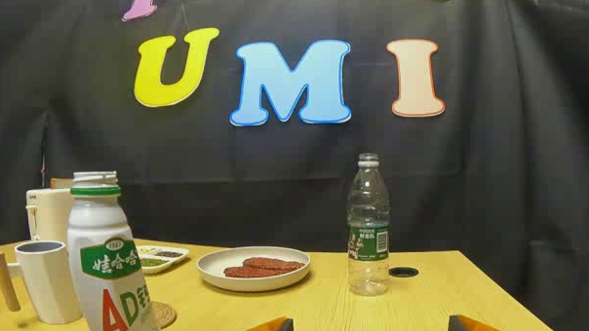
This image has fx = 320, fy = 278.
Input: What's the depth of the round coaster at (165,312) in this frame?
Output: About 35.4 centimetres.
Input: Work out how much farther the small white dish at (162,254) lies from the camera than the round plate at (254,269) does.
Output: About 11.8 centimetres.
Input: which one is more distant pixel (287,217) or pixel (570,38)
Output: Pixel (287,217).
Input: Nearer to camera: pixel (256,260), or pixel (186,239)?
Output: Pixel (256,260).
Input: the depth at pixel (584,125)?
Output: About 49.3 centimetres.
Input: Distance of pixel (246,26) from the lens?
Output: About 101.2 centimetres.
Input: What's the depth of pixel (277,74) in this frame?
Output: About 96.6 centimetres.
Input: Now find how far the round coaster at (165,312) is from the small white dish at (162,254).
Output: About 31.9 centimetres.
